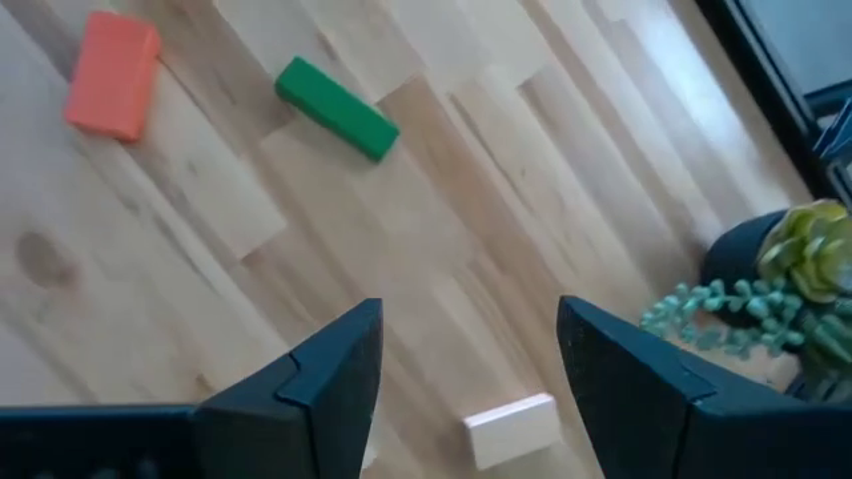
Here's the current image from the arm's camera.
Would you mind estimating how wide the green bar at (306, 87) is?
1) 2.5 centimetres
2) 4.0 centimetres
1) 2.5 centimetres
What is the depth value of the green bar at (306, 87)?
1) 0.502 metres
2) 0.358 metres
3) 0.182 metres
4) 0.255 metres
4) 0.255 metres
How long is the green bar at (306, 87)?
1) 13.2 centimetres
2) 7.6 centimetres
2) 7.6 centimetres
